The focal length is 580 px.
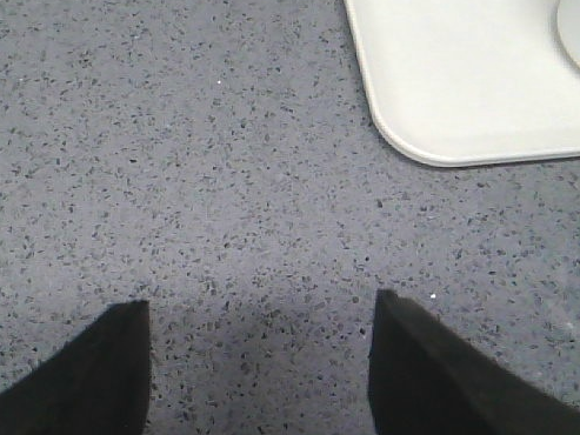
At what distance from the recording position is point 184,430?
0.216m

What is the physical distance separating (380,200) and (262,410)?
10.5 centimetres

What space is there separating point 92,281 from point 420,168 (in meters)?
0.155

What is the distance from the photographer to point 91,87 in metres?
0.271

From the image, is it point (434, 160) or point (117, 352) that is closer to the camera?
point (117, 352)

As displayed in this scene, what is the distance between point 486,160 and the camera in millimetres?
269

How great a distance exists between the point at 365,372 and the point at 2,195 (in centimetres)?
16.9

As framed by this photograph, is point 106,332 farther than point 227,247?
No

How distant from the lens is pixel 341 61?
293 mm

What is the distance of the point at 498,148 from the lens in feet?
0.916

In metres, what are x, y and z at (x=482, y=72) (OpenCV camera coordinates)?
(0.098, -0.074, 0.298)

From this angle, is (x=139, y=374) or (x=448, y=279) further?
(x=448, y=279)

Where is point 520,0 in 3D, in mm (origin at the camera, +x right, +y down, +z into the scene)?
(125, -118, 320)

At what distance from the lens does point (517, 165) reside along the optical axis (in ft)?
0.914

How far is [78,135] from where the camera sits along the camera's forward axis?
0.854 feet

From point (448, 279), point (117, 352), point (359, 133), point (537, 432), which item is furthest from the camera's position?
point (359, 133)

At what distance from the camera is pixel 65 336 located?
0.224 meters

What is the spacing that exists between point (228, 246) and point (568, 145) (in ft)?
0.552

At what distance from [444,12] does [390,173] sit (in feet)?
0.345

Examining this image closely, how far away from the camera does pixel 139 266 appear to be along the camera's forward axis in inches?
9.40

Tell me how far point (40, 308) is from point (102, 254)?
3.2cm

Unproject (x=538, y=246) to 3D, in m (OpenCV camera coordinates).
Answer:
(0.109, 0.013, 0.262)

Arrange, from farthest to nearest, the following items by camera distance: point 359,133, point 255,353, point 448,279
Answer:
point 359,133, point 448,279, point 255,353
